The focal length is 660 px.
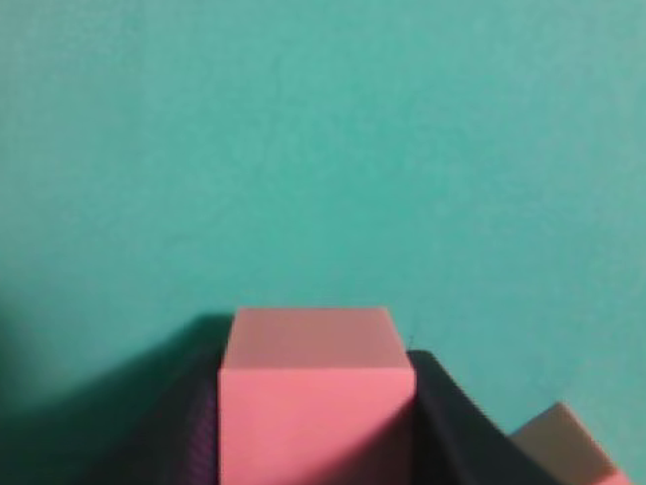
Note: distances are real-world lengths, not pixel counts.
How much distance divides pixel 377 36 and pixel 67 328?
0.093 m

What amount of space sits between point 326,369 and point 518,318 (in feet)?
0.203

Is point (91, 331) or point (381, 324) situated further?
point (91, 331)

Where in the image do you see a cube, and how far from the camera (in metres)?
(589,473), 0.130 metres

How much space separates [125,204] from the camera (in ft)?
0.467

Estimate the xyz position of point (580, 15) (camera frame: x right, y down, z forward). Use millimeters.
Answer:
(53, -47, 134)

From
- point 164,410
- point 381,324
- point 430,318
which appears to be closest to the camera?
point 164,410

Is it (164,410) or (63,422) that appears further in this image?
(63,422)

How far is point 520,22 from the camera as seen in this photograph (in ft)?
0.441

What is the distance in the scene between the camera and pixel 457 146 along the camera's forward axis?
140 millimetres

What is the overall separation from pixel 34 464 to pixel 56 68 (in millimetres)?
91

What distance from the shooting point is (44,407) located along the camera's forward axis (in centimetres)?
15.3

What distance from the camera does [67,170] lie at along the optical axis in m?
0.141

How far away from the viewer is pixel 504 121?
139 mm

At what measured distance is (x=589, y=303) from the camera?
14.7 cm

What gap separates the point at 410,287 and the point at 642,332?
2.06 inches

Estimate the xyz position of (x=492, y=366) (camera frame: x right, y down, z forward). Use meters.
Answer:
(0.038, 0.028, 0.151)

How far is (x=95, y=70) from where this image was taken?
0.136 metres
